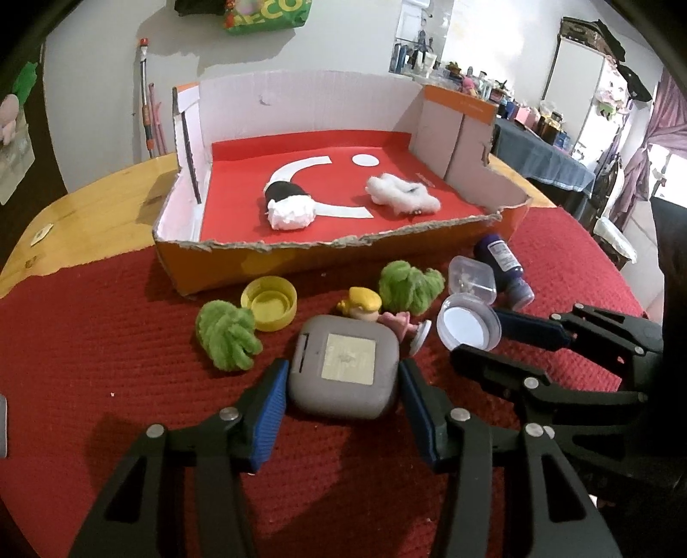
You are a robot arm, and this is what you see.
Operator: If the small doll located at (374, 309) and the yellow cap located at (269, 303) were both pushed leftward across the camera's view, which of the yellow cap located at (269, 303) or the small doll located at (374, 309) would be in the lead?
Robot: the yellow cap
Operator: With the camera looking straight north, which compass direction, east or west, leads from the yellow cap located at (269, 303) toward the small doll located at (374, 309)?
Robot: east
